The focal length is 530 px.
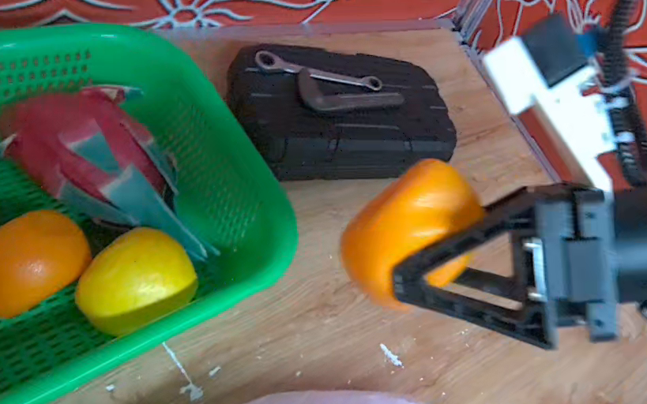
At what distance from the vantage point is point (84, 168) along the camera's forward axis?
1.587 feet

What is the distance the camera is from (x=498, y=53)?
0.799 ft

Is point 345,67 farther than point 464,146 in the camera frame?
No

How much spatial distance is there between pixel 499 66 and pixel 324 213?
38.7 centimetres

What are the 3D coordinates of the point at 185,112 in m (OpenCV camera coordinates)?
(-0.114, -0.077, 0.548)

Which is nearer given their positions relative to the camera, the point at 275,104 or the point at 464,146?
the point at 275,104

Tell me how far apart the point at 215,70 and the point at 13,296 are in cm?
32.6

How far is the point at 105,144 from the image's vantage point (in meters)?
0.490

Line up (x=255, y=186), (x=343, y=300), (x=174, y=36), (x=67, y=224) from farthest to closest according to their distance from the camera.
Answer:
1. (x=174, y=36)
2. (x=343, y=300)
3. (x=255, y=186)
4. (x=67, y=224)

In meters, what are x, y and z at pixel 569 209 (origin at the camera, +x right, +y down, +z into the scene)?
(0.106, 0.003, 0.212)

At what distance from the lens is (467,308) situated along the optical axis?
0.243 m

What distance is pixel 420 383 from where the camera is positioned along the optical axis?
21.05 inches

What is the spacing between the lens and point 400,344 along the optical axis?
0.552 meters

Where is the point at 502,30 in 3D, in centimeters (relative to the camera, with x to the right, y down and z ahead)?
(30.7, -28.2, 87.8)

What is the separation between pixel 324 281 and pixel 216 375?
0.424 feet

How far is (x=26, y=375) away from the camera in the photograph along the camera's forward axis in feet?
1.533

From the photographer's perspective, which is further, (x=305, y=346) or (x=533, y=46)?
(x=305, y=346)

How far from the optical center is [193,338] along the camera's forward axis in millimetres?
514

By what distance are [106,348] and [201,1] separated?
0.436 m

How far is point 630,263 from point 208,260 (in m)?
0.406

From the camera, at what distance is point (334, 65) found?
64.0 centimetres

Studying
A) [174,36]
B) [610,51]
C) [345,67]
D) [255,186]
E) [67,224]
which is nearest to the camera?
[610,51]

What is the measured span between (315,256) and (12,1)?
0.363m
